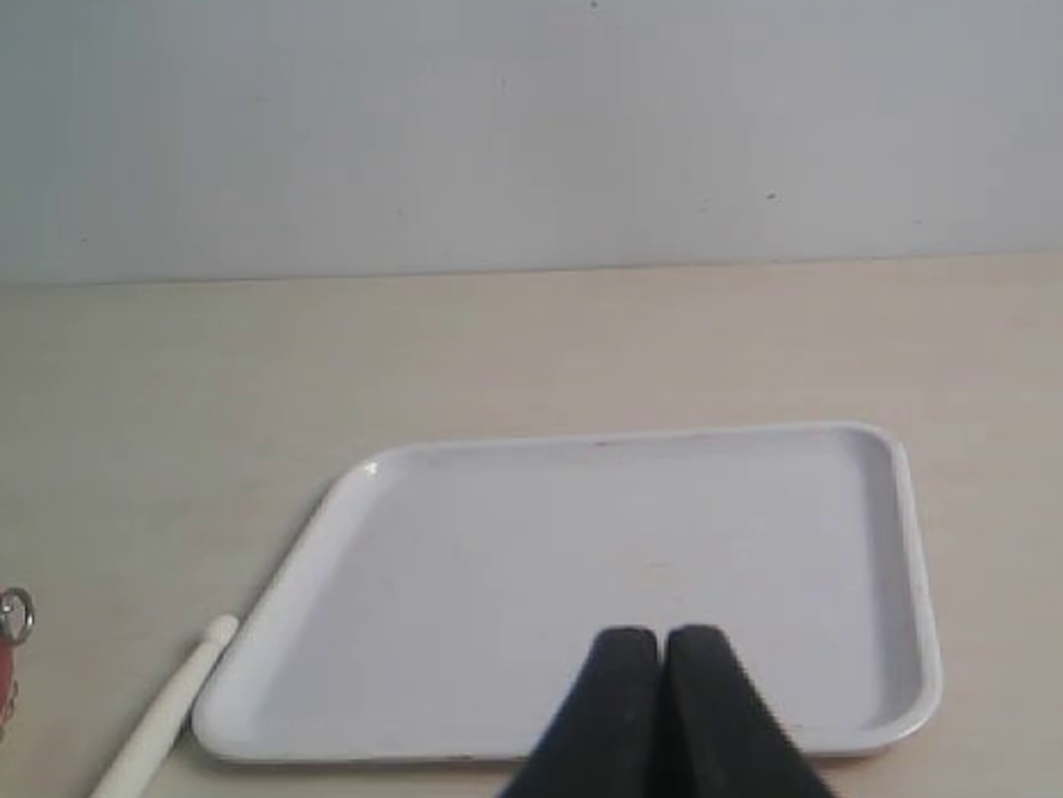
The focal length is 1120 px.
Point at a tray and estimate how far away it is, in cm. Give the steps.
Pixel: (420, 630)
Opposite edges: (261, 598), (924, 586)
Size in pixels = √((924 − 261)² + (598 − 586)²) = 663 px
Physical size ≈ 26.1 cm
Depth = focal length × physical size ÷ size in pixels = 1120 × 26.1 ÷ 663 = 44.1 cm
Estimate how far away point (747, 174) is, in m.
0.681
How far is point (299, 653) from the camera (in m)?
0.436
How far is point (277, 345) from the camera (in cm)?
69.7
